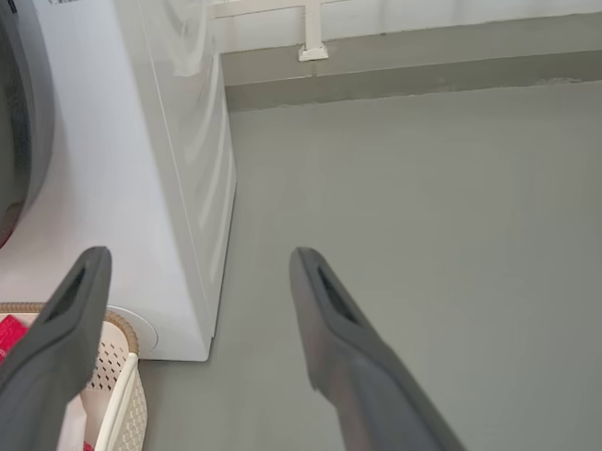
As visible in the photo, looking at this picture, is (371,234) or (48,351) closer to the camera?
(48,351)

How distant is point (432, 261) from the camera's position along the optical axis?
766 millimetres

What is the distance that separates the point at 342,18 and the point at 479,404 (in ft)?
3.798

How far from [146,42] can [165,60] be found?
58 millimetres

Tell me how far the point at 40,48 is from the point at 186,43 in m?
0.230

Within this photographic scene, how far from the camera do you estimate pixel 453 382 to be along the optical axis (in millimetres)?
600

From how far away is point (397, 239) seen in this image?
2.661 feet

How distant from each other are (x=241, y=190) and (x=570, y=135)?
2.181 ft

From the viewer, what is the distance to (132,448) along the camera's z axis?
0.453 m

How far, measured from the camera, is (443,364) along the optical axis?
62.1 centimetres

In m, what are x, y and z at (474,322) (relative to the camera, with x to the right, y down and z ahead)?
(0.223, 0.129, 0.674)

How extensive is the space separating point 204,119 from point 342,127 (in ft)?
1.890

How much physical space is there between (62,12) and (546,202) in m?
0.819

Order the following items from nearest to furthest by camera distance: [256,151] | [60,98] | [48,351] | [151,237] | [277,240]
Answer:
[48,351]
[60,98]
[151,237]
[277,240]
[256,151]

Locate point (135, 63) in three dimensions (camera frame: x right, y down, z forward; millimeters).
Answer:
(-131, -132, 346)

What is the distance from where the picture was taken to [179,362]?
611 mm

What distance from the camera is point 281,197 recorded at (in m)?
0.923

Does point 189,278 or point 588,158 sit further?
point 588,158

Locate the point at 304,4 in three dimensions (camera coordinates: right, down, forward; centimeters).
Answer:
(0.8, -57.9, 121.9)

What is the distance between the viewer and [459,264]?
2.501ft

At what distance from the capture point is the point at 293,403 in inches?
22.45

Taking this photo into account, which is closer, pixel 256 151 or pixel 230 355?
pixel 230 355

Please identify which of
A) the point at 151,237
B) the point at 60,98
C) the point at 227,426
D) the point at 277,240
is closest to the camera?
the point at 60,98
